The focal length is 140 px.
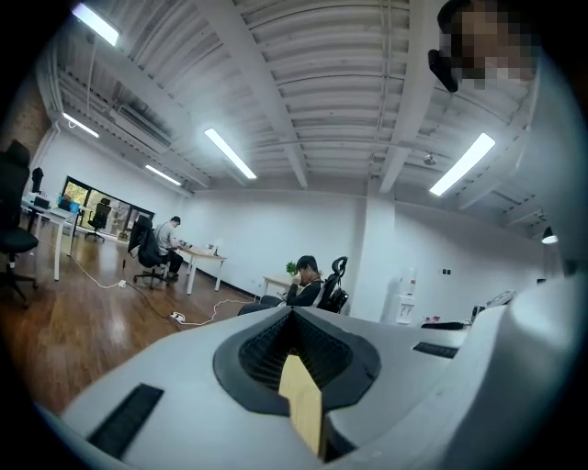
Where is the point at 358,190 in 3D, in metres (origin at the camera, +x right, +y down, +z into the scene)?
(1.265, -0.828, 2.414)

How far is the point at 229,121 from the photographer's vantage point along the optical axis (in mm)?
1690

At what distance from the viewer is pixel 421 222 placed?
6.653 feet

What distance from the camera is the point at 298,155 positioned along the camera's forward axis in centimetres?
201.7

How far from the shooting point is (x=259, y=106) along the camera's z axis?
1.415 m

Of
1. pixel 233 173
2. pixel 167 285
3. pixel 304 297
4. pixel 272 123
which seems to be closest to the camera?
pixel 304 297

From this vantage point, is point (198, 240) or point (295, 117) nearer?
point (295, 117)

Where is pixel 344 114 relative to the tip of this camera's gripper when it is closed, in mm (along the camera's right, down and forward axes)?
(627, -1516, 1208)

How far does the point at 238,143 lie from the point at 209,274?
120.23 inches

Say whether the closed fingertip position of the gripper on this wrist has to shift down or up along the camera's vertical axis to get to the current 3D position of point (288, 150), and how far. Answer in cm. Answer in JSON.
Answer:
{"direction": "up", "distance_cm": 127.5}

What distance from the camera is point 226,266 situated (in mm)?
3030

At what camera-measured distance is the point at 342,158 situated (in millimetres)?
2086

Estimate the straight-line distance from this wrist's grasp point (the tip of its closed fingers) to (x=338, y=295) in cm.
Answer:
123.7

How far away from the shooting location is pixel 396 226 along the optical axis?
84.94 inches

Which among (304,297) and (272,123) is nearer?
(304,297)

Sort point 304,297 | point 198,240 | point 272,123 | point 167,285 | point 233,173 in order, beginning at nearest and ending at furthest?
point 304,297 < point 272,123 < point 167,285 < point 233,173 < point 198,240

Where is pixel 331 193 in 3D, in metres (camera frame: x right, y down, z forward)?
(0.759, -0.792, 2.564)

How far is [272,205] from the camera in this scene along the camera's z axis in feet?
9.794

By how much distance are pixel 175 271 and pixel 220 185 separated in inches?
97.95

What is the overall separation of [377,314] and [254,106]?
360.4cm

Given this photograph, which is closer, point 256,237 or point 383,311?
point 383,311

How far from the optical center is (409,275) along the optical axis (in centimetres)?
180.7

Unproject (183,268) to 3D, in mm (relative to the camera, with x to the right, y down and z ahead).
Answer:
(-2770, 881, 2970)

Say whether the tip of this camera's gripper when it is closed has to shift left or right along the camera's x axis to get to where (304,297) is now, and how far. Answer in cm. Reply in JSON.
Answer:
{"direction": "right", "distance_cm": 9.3}

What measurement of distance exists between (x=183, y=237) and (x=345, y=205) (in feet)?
15.172

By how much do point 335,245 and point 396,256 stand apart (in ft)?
3.631

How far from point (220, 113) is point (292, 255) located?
2.681 meters
